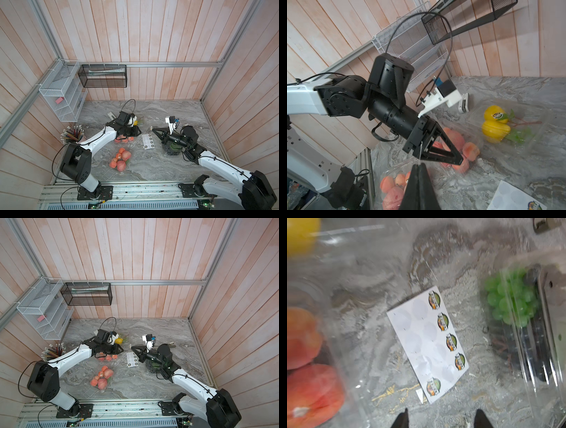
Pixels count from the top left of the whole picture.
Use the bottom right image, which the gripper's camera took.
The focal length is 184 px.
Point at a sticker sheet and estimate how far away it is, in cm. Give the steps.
Pixel: (429, 342)
Endpoints: (411, 298), (452, 387)
Apparent size = √((452 - 411)² + (387 - 298)²) = 98 px
Real size ≈ 12.0 cm
Distance = focal length · real size / apparent size = 184 · 12.0 / 98 = 22.5 cm
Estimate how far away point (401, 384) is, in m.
0.208
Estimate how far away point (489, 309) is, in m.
0.274
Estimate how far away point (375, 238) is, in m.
0.198
